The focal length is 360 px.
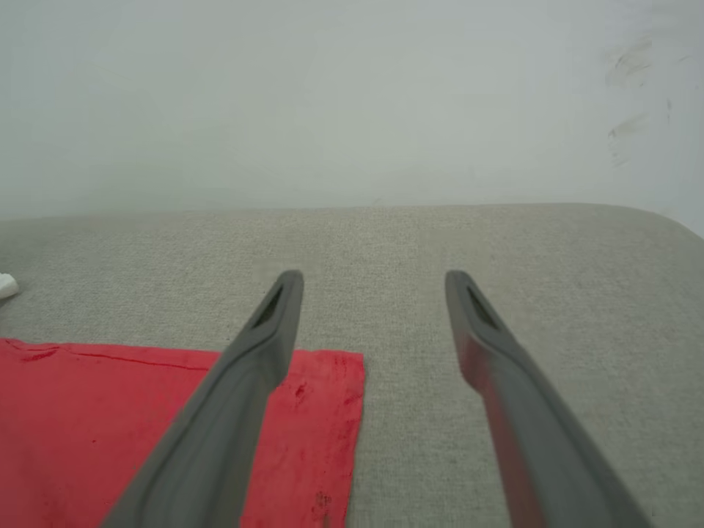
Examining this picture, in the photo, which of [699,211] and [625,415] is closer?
[625,415]

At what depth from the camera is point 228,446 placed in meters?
0.062

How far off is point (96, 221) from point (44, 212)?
35.0 cm

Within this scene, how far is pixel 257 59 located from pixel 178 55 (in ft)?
0.342

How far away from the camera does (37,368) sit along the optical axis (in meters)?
0.232

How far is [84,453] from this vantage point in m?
0.186

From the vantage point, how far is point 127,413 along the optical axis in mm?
203

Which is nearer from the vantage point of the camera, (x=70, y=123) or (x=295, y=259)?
(x=295, y=259)

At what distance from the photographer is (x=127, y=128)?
0.535 meters

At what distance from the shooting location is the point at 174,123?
52.4 centimetres

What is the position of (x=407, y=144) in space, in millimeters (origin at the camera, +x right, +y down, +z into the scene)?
(80, -175, 514)

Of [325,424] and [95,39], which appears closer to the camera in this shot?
[325,424]

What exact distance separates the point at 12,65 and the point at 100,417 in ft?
1.879

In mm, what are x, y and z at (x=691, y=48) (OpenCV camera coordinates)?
(423, -269, 403)

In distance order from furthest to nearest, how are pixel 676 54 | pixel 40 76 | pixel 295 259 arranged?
1. pixel 40 76
2. pixel 676 54
3. pixel 295 259

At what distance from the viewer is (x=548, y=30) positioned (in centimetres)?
41.1

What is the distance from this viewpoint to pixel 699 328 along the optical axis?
0.738 ft

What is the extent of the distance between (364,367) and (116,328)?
0.180m

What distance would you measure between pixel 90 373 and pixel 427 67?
0.471 meters

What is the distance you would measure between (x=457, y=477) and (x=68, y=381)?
233 millimetres

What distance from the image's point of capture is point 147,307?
0.893 ft

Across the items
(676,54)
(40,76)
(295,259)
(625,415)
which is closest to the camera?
(625,415)

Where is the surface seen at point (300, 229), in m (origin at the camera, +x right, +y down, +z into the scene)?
(-0.051, -0.035, 0.358)
